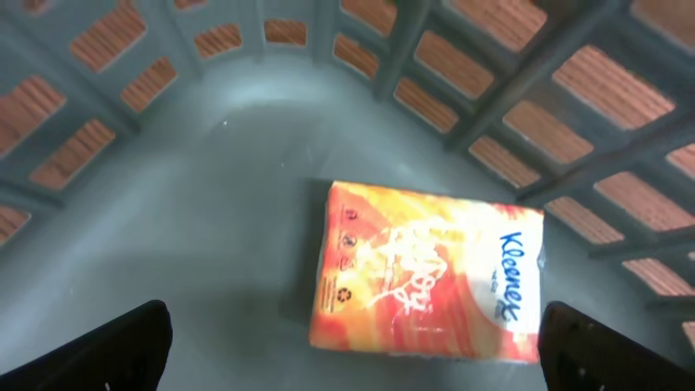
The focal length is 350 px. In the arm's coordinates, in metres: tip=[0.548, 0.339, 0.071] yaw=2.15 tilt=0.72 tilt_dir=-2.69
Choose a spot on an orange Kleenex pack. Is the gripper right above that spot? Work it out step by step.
Orange Kleenex pack: pixel (429, 273)
Going straight down, the gripper lands at: (342, 319)
Gap right in the image ≈ 0.025 m
Gap up in the image ≈ 0.013 m
Image right, in the arm's axes = (cos(yaw), sin(yaw)) = (cos(2.15), sin(2.15)) = (-0.547, 0.837)
Image up, in the arm's axes = (-sin(yaw), cos(yaw)) = (-0.837, -0.547)
Move = gap right × image right + gap up × image up = 0.025 × (-0.547, 0.837) + 0.013 × (-0.837, -0.547) = (-0.025, 0.014) m
Target = tip + move = (0.548, 0.339) + (-0.025, 0.014) = (0.523, 0.353) m
Length of the move = √((-0.025)² + 0.014²) = 0.029 m
Lined up (within 0.02 m)? 0.029 ≥ 0.02, so no
